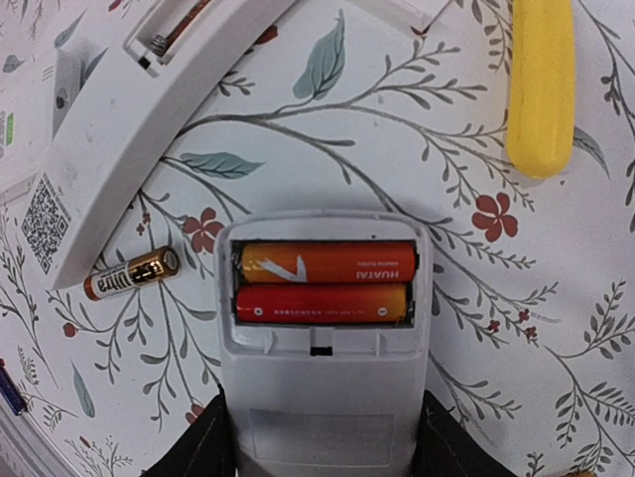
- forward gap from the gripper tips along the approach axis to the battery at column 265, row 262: 9 millimetres
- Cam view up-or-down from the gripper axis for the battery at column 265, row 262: up
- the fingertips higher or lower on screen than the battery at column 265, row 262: lower
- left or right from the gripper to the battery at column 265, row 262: left
